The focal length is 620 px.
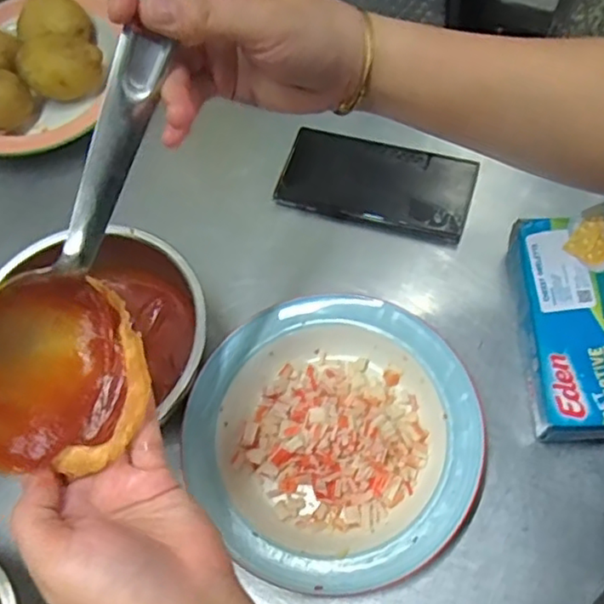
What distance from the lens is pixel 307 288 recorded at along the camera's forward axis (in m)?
0.52

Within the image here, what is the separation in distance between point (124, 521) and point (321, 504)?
179mm

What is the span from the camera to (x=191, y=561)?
0.28 m

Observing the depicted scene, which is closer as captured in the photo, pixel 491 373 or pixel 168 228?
pixel 491 373

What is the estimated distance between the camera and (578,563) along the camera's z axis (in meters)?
0.41

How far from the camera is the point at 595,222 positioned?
0.46 metres

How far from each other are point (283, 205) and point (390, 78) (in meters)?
0.24

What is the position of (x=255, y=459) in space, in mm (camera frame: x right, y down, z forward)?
(-34, 116, 455)

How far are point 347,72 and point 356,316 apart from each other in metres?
0.20

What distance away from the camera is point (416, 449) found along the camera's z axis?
44.3 cm

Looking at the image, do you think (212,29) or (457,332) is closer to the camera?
(212,29)

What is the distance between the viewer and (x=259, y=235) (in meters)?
0.55

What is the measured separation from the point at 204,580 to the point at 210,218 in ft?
1.10

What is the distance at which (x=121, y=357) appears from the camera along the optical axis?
0.32 meters

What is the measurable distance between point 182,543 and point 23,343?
0.12m

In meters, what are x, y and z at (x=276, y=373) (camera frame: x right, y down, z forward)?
(-0.019, 0.056, 0.486)

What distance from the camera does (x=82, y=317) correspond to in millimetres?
307

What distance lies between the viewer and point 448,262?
52.0cm

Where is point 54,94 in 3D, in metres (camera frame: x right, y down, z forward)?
(-0.236, -0.197, 0.613)

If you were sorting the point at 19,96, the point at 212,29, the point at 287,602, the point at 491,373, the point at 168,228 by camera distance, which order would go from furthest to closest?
the point at 19,96, the point at 168,228, the point at 491,373, the point at 287,602, the point at 212,29

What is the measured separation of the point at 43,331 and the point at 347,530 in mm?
250

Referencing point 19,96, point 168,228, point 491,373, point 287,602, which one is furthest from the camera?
point 19,96

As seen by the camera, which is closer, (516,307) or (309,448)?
(309,448)
